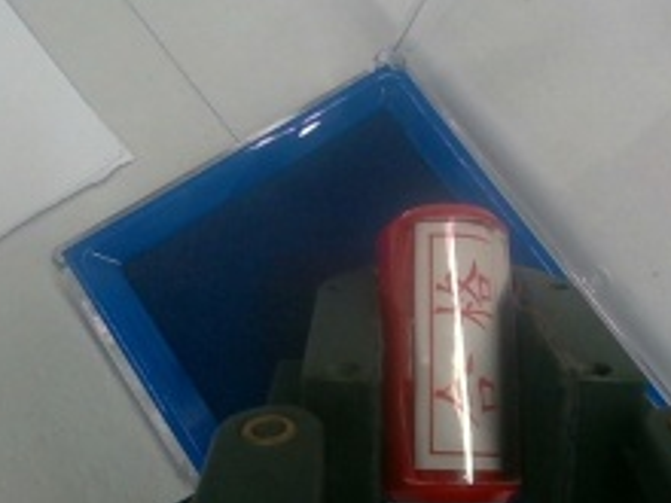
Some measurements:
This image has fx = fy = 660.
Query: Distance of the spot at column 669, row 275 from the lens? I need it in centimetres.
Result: 15.2
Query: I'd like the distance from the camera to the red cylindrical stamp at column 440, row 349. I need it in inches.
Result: 3.5
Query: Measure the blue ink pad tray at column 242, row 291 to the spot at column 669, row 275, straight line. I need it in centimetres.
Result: 9.9
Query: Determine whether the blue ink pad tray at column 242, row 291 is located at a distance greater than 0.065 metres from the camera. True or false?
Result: True.
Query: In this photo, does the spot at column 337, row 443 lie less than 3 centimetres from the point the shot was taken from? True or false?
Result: False.
